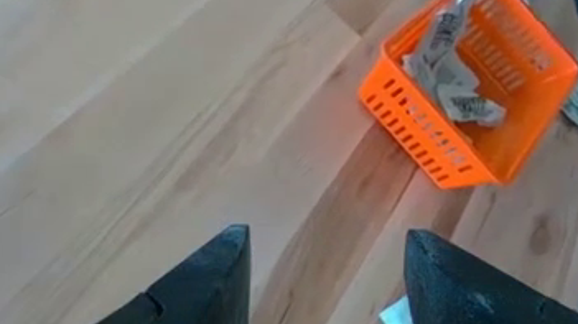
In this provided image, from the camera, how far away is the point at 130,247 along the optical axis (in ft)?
0.884

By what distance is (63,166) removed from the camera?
0.270m

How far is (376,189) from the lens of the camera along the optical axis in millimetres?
348

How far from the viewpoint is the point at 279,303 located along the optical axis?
11.47 inches

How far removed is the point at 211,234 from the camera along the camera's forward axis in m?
0.290

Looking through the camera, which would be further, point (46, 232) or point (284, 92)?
point (284, 92)

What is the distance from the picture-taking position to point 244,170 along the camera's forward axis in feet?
1.027

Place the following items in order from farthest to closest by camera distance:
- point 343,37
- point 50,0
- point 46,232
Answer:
1. point 343,37
2. point 50,0
3. point 46,232

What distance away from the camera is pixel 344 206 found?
1.093 ft

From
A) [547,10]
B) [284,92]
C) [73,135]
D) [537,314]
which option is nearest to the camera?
[537,314]

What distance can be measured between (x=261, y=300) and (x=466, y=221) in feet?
0.541

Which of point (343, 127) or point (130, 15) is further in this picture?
point (343, 127)

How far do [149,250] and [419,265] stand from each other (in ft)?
0.652

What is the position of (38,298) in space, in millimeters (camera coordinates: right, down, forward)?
(-115, 63, 243)

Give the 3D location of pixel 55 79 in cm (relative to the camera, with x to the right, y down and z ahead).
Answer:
(-12.6, -4.4, 28.5)

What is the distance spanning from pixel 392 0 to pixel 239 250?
0.372 meters

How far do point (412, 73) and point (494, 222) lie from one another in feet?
0.401

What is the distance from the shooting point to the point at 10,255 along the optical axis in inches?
9.63

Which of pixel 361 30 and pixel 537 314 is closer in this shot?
pixel 537 314

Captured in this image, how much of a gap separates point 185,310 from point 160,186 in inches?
8.86

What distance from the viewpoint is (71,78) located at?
290 millimetres

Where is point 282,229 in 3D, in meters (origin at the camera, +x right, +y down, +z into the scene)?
(-0.004, 0.039, 0.309)

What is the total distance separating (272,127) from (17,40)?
15.0 centimetres
